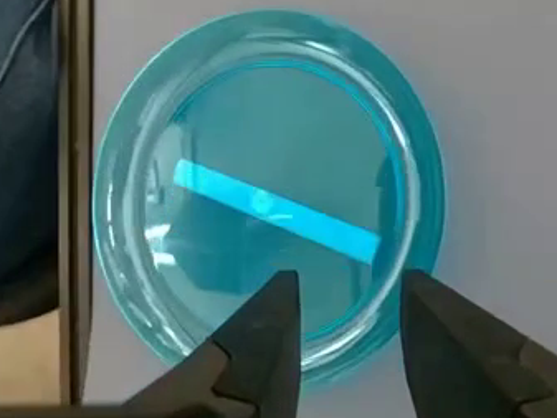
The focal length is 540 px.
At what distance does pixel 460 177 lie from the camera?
19.9 centimetres

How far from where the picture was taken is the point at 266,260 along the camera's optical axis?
0.222m

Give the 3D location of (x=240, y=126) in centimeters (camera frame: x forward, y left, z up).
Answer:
(22.5, 1.6, 3.4)

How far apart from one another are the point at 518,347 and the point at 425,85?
15.5 centimetres

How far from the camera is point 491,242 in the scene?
19.4 centimetres

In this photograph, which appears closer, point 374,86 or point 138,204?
point 374,86

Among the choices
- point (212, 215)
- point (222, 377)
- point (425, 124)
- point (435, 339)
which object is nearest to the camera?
point (222, 377)

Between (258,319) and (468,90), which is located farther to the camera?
(468,90)

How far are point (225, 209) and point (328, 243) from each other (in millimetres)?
47

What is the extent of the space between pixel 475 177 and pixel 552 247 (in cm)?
3.7

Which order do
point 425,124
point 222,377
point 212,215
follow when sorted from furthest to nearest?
point 212,215 > point 425,124 > point 222,377

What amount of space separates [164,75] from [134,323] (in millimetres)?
104

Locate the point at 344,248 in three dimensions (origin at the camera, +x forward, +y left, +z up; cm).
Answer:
(21.0, -2.6, -1.6)

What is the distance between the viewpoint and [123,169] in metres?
0.230

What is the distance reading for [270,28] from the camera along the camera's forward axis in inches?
8.25

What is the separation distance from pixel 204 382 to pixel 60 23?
258 millimetres

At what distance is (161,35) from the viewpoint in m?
0.255

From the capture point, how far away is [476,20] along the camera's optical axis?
0.652 feet

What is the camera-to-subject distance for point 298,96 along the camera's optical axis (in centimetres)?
21.7

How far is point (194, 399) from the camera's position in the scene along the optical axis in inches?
2.27

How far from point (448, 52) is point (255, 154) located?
3.41 inches

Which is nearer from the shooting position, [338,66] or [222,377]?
[222,377]

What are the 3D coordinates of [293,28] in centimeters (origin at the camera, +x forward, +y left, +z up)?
(20.9, -0.6, 7.0)
